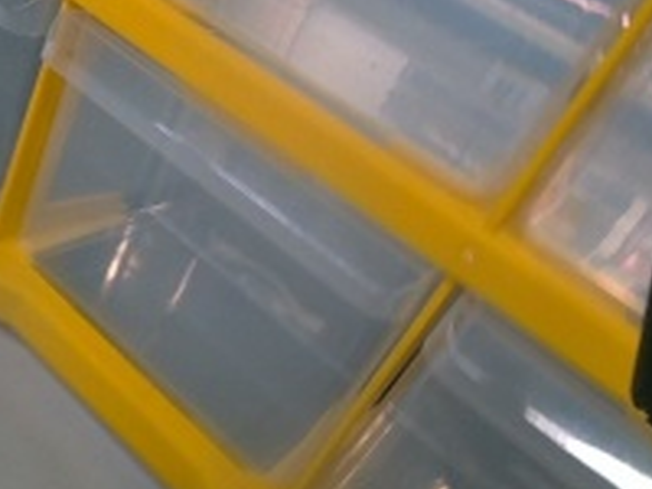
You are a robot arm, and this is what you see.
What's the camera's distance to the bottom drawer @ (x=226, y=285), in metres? 0.182 metres
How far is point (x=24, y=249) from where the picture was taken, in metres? 0.213 metres
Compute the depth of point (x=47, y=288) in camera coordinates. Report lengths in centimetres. 20.8 centimetres
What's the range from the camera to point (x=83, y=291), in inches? 8.1 inches
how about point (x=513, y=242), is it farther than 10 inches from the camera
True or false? false
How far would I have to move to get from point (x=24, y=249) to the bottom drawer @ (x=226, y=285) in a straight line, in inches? 3.0 inches
